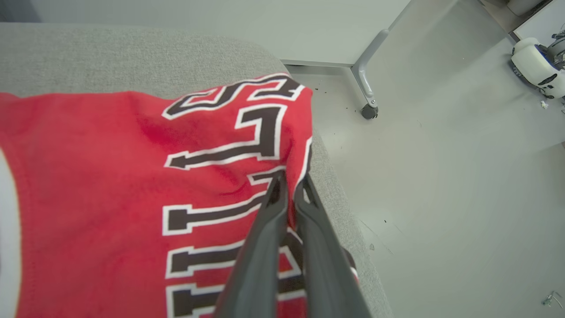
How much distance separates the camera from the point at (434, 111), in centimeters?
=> about 107.8cm
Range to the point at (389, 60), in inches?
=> about 47.1in
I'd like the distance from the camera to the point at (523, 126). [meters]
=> about 1.343m
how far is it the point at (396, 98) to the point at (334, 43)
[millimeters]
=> about 490mm
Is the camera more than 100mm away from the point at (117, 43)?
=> yes
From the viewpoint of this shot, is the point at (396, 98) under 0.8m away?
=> no
